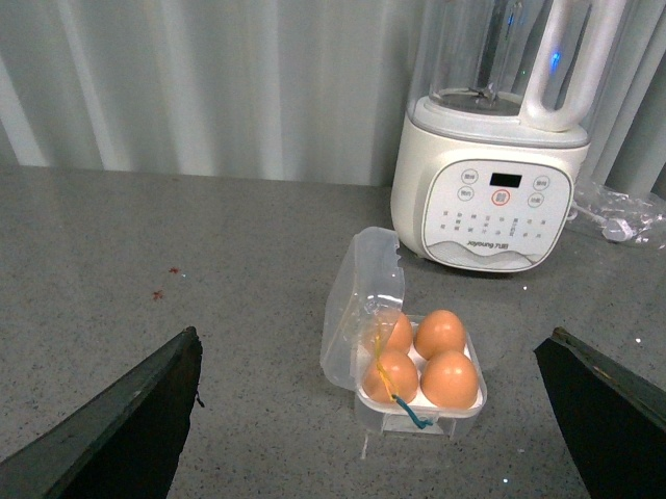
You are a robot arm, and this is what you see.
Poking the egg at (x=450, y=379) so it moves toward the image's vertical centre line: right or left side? right
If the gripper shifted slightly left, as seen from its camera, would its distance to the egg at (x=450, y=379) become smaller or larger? larger
